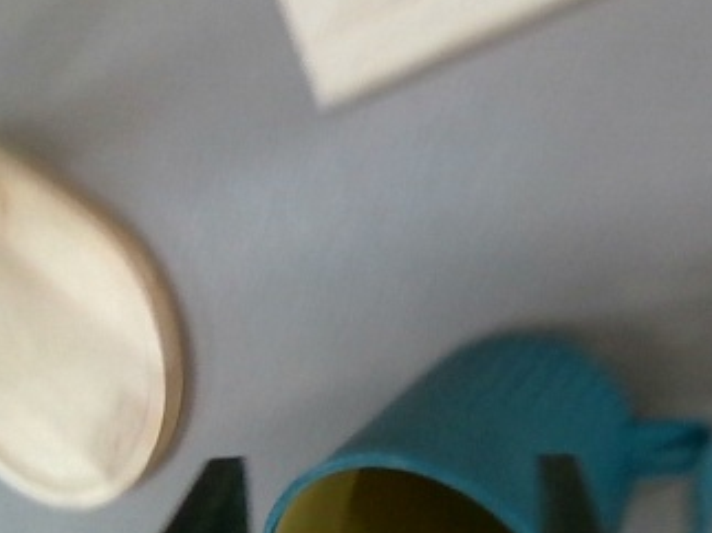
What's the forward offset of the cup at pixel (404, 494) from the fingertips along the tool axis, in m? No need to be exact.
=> 0.09
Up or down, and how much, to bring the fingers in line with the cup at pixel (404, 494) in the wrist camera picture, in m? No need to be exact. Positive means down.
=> 0.05
